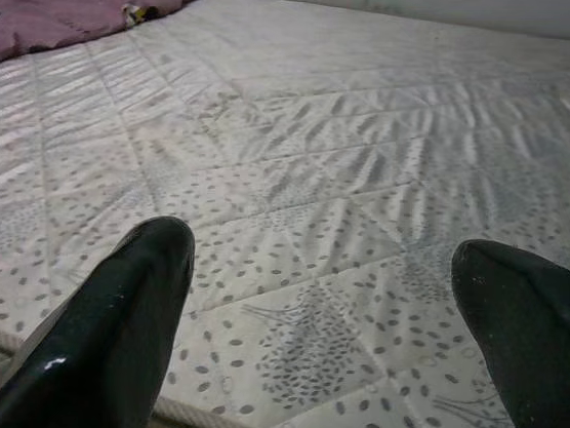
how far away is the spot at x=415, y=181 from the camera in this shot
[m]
Depth: 0.483 metres.
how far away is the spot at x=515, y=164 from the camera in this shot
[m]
Depth: 0.534 metres.
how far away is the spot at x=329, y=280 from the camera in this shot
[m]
Depth: 0.344 metres.
